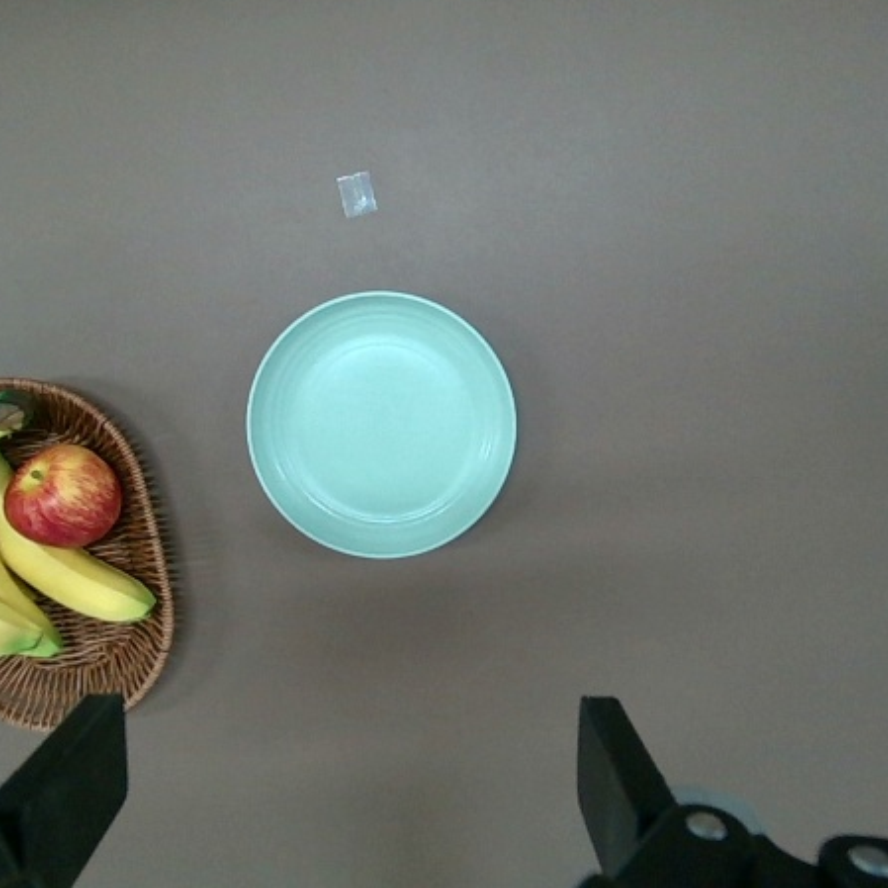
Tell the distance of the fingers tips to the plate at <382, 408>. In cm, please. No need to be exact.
42
